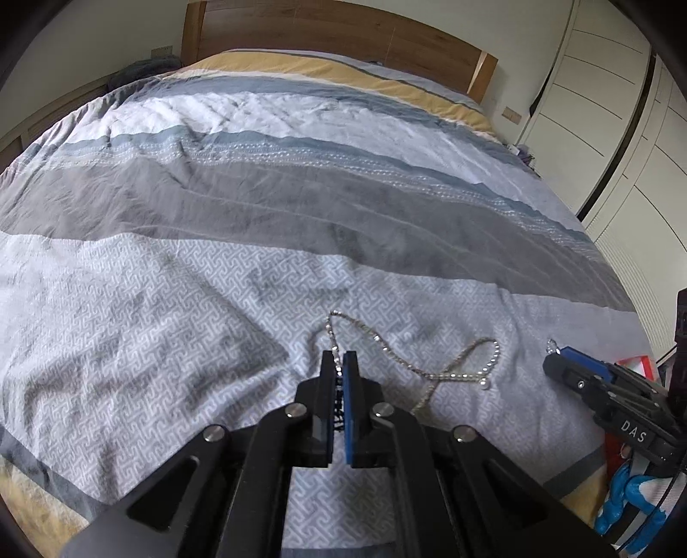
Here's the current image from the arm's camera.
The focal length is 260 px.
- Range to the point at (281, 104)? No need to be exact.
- It's 46 cm away.
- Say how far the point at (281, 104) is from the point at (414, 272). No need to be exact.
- 50 cm
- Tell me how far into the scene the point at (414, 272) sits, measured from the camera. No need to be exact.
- About 20 cm.
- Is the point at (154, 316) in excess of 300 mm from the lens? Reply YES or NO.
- NO
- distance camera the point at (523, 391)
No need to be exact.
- The depth is 16 cm.
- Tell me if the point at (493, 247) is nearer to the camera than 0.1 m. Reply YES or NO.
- NO
